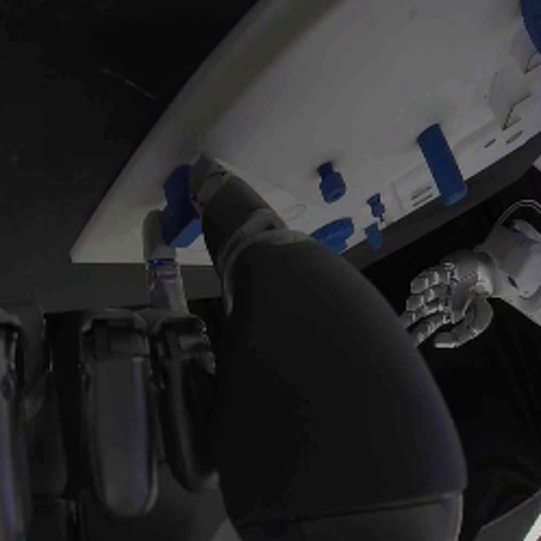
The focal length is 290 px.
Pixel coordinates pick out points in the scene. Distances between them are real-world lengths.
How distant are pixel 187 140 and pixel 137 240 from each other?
3.31 inches

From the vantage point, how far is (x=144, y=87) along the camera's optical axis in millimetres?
90

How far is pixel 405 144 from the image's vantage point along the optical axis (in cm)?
16.7

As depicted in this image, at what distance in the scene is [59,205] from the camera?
4.60 inches

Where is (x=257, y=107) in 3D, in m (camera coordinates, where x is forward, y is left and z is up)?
(0.094, 0.004, 0.045)

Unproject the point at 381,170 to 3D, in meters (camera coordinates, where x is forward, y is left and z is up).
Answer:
(0.187, -0.076, 0.054)

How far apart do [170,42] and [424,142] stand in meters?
0.148

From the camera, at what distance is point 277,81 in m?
0.087

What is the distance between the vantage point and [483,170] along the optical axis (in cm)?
37.9

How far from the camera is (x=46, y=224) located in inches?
4.84

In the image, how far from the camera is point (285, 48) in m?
0.077

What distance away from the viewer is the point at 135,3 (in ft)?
0.210

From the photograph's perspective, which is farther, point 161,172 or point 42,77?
point 161,172

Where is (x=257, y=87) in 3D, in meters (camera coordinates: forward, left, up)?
(0.086, 0.003, 0.046)

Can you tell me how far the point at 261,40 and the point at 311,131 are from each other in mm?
45

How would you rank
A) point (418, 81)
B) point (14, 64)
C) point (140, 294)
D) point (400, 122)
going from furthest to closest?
point (140, 294) → point (400, 122) → point (418, 81) → point (14, 64)

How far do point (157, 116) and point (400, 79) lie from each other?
0.101 m

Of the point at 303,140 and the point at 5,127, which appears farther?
the point at 303,140

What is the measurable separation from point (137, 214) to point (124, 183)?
2.9 cm

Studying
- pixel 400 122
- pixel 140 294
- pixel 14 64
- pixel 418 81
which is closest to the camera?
pixel 14 64

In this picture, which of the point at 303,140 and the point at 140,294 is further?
the point at 140,294

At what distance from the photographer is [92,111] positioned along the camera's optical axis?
87 mm
